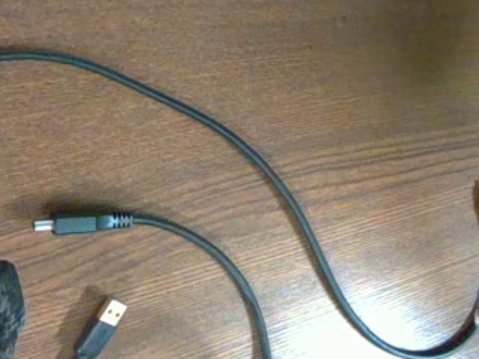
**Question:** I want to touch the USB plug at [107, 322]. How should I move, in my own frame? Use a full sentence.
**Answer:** The move that takes the tool tip to the USB plug at [107, 322], in its own frame, is 84 millimetres left, 140 millimetres down and 115 millimetres forward.

